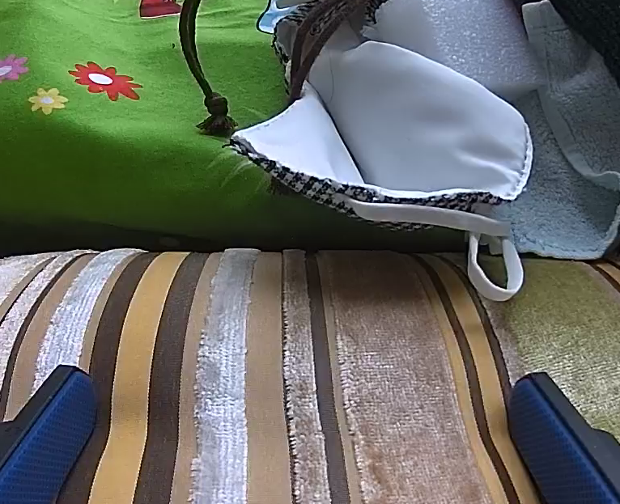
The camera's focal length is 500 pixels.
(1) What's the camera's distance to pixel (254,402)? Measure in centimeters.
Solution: ~11 centimeters
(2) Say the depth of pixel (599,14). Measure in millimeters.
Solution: ~151 millimeters
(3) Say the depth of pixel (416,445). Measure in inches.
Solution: ~4 inches
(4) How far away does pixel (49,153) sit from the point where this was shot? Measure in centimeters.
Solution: ~19 centimeters
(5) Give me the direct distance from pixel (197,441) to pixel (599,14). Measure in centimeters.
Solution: ~20 centimeters
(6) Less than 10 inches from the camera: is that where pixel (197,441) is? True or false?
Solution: True
